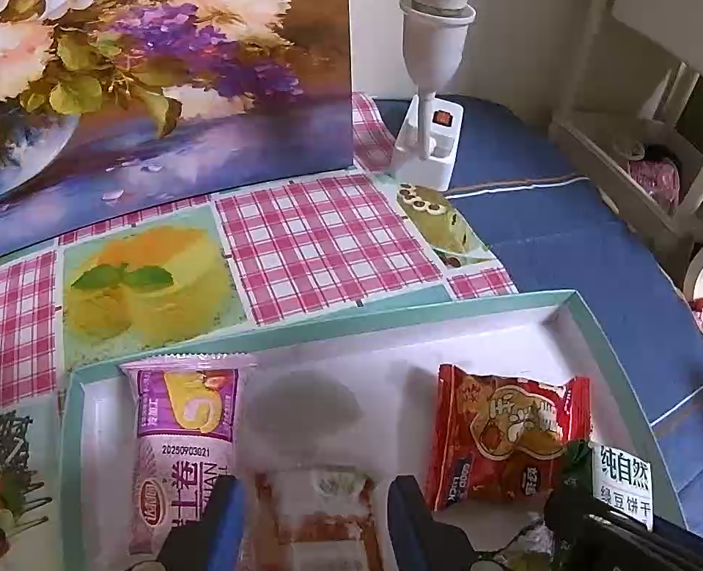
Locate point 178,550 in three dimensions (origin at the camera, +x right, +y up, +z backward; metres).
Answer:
(-0.033, -0.051, -0.071)

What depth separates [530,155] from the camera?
41.6cm

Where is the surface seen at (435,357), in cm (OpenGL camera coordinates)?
(4.7, -3.9, -24.5)

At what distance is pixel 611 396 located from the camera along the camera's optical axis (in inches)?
8.89

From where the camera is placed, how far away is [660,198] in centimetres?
47.9

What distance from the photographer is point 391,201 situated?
1.093 feet

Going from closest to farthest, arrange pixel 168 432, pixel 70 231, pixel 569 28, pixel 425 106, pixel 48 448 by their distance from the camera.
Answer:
1. pixel 168 432
2. pixel 48 448
3. pixel 425 106
4. pixel 70 231
5. pixel 569 28

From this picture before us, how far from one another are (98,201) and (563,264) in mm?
343

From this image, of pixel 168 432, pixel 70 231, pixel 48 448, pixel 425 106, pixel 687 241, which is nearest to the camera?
pixel 168 432

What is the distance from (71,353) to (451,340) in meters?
0.22

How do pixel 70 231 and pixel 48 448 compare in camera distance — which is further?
pixel 70 231

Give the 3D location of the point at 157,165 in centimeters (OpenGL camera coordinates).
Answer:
(-13.4, 9.1, -29.3)

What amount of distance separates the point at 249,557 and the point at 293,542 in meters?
0.02

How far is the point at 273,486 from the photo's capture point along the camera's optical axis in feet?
0.56

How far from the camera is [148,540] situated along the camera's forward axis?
135 millimetres

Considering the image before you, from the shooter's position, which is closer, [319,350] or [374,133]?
[319,350]

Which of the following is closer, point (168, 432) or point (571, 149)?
point (168, 432)

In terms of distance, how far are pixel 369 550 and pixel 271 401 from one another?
0.297 feet

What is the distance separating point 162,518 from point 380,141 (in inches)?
13.62

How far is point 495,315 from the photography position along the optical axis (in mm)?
254

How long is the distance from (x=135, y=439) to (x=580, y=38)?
1.848ft

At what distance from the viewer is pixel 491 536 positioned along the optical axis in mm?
179

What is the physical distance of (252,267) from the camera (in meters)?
0.28
